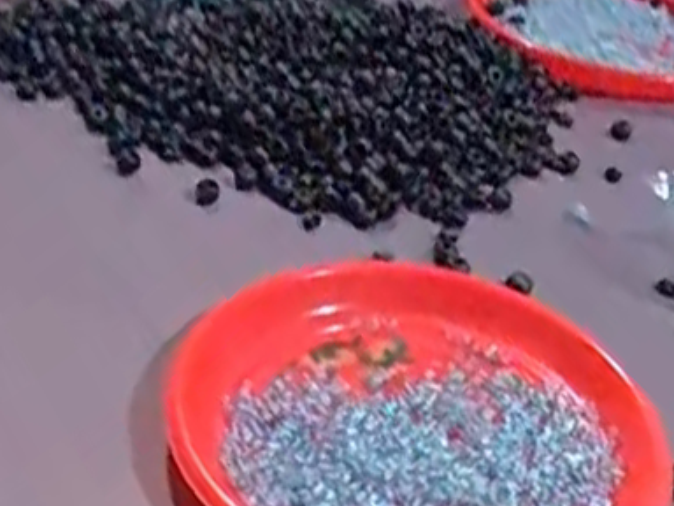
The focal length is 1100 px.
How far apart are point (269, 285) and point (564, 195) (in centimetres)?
27.2

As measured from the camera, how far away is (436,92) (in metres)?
0.775

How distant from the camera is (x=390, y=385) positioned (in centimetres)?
55.1

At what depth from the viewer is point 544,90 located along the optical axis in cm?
84.4

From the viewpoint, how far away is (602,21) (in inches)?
38.57

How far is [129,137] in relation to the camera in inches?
29.14

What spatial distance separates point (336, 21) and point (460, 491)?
443 millimetres

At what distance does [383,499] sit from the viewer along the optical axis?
1.570 ft

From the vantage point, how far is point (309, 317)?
564 millimetres

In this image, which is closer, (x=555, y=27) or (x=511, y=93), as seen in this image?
(x=511, y=93)

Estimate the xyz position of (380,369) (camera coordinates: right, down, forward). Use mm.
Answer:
(22, 60, 565)

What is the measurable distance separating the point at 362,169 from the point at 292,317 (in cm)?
16.5

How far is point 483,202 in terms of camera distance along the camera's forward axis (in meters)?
0.715

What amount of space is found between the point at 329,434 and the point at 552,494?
104 millimetres

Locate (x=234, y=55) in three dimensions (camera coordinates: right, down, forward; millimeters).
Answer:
(-73, -141, 780)

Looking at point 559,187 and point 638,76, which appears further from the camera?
point 638,76

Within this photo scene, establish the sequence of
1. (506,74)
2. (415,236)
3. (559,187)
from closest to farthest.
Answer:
(415,236), (559,187), (506,74)

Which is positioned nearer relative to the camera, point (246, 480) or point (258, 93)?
point (246, 480)

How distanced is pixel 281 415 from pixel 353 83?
310 millimetres

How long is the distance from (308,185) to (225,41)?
16.1 cm

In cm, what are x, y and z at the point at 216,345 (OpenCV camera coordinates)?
(-5.9, 4.5, 54.1)

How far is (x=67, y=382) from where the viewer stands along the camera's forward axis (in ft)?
2.563

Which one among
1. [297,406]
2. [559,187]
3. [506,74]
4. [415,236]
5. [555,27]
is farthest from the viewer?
[555,27]
